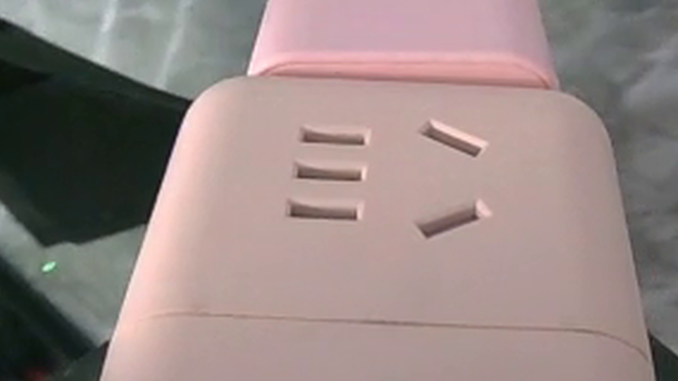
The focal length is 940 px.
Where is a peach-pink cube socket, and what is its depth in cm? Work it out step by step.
Pixel: (374, 25)
Edge pixels: (265, 17), (543, 29)
Size in pixels = sqrt((543 - 265)**2 + (29 - 17)**2) = 278 px
Real size ~ 4.0 cm
Distance = focal length * real size / size in pixels = 940 * 4.0 / 278 = 13.5 cm
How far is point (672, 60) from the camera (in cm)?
19.2
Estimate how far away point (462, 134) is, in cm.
11.4
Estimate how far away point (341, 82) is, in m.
0.119
